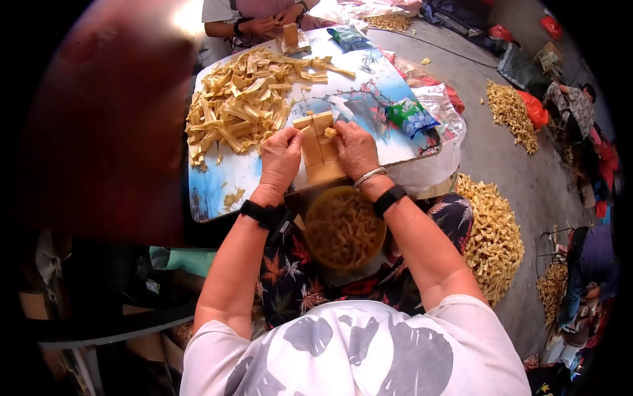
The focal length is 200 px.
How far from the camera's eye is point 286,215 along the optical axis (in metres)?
0.351

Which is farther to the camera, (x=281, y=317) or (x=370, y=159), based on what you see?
(x=281, y=317)

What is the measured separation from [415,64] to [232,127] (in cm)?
96.7

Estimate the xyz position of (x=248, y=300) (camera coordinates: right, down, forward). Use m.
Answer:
(-0.104, 0.129, 0.280)

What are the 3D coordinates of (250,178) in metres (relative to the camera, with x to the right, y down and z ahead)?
(-0.135, -0.076, 0.402)

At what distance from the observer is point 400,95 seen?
0.404 m

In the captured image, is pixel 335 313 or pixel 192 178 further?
pixel 192 178

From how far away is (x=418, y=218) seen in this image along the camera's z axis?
285 millimetres

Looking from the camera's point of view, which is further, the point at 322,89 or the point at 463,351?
the point at 322,89

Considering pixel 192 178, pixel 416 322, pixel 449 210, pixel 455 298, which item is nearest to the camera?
pixel 455 298

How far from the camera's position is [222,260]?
0.263 metres

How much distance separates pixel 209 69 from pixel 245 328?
0.751 meters

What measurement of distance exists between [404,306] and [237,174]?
472 mm

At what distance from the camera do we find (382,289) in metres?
0.459

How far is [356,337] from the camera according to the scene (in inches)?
9.86

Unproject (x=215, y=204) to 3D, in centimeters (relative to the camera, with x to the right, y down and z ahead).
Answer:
(-22.0, -2.5, 40.4)

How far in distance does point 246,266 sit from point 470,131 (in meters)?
1.234

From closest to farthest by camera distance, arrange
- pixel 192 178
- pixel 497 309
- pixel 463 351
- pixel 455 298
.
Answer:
1. pixel 463 351
2. pixel 455 298
3. pixel 192 178
4. pixel 497 309

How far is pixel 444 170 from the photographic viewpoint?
46.3 cm

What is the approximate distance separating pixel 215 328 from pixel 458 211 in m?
0.497

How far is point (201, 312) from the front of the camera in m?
0.234

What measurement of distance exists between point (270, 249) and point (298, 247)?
0.223ft

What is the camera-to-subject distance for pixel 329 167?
37.7 cm
